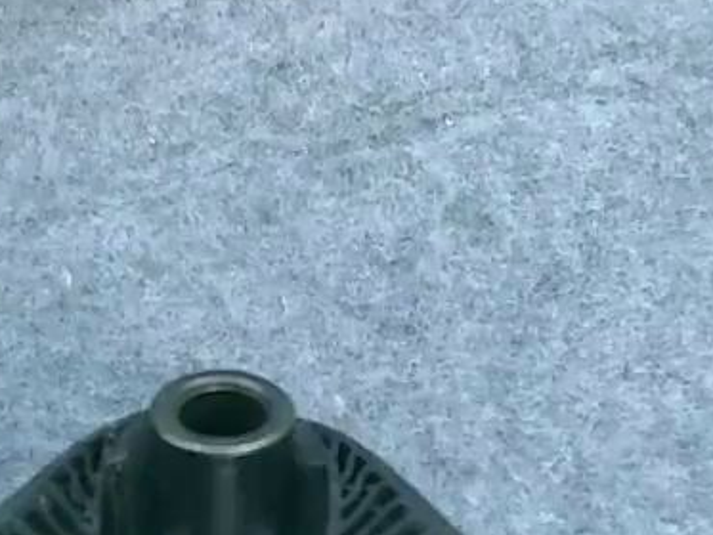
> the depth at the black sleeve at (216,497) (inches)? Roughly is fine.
4
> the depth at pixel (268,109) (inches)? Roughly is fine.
8
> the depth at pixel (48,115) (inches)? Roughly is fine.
8
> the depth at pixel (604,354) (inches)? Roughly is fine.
7
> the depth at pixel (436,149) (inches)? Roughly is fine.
7
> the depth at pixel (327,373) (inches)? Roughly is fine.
7
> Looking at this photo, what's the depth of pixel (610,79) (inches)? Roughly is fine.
8
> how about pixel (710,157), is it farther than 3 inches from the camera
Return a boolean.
true
